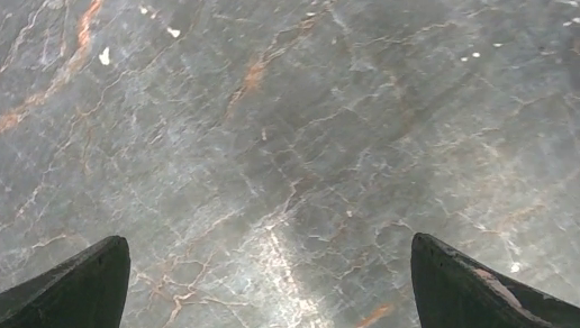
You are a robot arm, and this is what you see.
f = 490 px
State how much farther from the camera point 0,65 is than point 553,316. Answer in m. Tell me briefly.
It's 0.224 m deeper.
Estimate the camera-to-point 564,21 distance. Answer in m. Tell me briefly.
Its depth is about 0.292 m.
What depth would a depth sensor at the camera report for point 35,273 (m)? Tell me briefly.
0.313 m or so.
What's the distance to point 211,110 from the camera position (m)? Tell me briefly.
The depth is 0.304 m.
